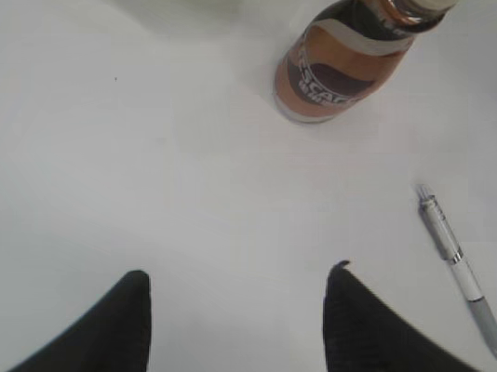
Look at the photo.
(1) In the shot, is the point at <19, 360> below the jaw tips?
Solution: Yes.
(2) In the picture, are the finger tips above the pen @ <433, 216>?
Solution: No.
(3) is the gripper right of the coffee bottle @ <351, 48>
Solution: No.
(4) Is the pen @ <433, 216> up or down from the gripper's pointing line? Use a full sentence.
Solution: In the gripper frame, the vertical direction toward the pen @ <433, 216> is down.
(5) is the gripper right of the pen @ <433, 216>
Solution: No.
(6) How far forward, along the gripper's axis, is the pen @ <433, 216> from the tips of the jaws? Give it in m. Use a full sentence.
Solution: For the fingertips to be even with the pen @ <433, 216>, the arm must advance 0.214m.
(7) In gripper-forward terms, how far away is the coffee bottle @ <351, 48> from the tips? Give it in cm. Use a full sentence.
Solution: Projected onto the approach axis, the distance from the fingertips to the coffee bottle @ <351, 48> comes to 15.3cm.
